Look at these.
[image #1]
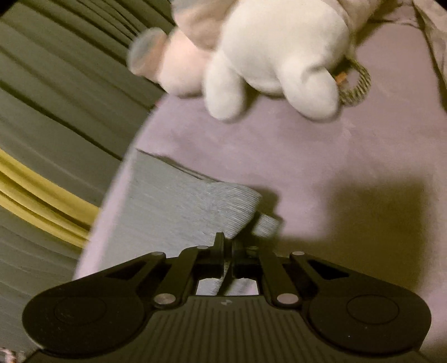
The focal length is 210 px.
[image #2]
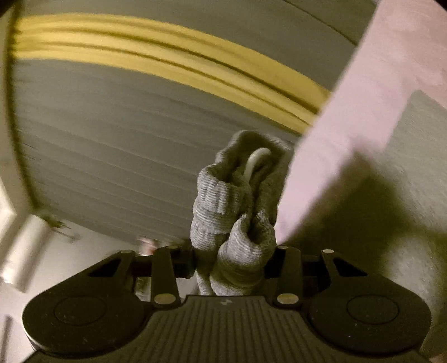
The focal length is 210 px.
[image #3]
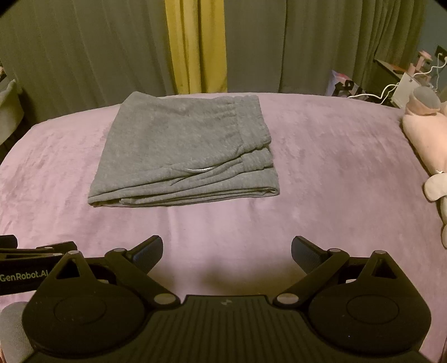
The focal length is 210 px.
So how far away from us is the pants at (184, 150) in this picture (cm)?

36.1 centimetres

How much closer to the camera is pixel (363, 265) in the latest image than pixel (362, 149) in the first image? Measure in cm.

9.3 centimetres

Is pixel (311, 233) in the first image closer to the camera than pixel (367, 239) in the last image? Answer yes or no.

yes

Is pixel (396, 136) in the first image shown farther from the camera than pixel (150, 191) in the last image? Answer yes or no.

no

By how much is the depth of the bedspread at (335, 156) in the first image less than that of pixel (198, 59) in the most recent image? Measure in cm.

85.1 centimetres

